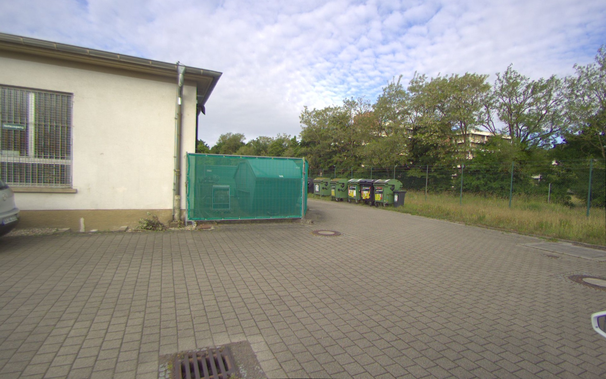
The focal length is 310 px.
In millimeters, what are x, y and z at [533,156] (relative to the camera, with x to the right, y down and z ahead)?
(20394, -3016, 27710)

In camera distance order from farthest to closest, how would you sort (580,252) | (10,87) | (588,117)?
(588,117)
(10,87)
(580,252)

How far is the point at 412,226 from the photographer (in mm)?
9559

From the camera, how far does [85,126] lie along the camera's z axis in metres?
7.66

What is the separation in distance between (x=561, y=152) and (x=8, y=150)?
34118 millimetres

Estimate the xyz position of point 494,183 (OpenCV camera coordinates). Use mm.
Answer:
(16926, -672, 27788)

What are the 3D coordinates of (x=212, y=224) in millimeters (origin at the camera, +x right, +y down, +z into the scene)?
(-2528, 853, 8485)

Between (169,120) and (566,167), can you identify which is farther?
(566,167)

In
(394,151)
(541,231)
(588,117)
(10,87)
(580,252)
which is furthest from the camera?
(394,151)

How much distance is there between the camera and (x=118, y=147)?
7.98 m

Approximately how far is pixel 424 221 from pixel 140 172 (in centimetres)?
889

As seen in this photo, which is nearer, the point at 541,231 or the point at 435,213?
the point at 541,231

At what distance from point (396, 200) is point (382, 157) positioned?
72.4 feet

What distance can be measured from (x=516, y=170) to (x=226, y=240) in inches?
1189

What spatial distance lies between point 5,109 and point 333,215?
988cm

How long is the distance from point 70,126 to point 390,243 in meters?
8.12

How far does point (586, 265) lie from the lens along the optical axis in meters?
5.71

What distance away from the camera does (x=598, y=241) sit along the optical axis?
303 inches

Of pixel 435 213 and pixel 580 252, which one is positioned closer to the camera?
pixel 580 252

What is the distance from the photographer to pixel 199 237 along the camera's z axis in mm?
6917

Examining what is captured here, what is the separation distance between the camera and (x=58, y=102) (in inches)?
295

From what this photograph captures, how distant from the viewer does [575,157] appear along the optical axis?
25.3m

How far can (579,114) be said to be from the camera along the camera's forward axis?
21.5 metres
